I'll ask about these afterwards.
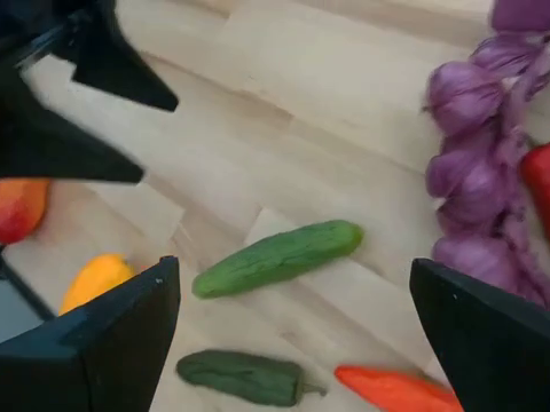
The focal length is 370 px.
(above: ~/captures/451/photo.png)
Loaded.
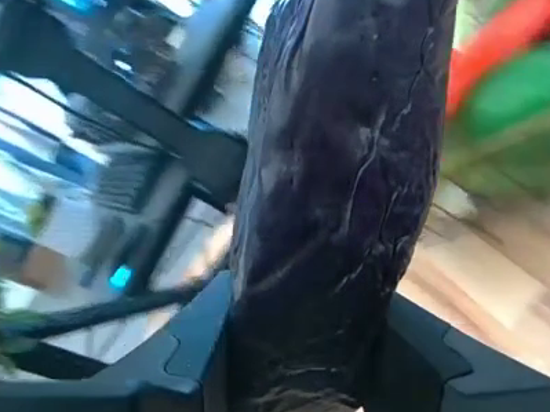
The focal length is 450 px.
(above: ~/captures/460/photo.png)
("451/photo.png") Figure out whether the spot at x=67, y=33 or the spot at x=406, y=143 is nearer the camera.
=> The spot at x=67, y=33
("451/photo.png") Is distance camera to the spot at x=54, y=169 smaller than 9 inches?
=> Yes
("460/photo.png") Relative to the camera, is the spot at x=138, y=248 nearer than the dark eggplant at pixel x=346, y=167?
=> No
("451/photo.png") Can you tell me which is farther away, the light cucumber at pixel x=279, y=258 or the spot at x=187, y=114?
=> The spot at x=187, y=114
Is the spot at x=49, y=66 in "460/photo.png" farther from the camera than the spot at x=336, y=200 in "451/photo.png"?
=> Yes
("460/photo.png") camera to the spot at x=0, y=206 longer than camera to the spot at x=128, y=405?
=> Yes
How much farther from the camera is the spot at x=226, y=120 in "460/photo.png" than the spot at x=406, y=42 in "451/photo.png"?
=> 23.4 inches
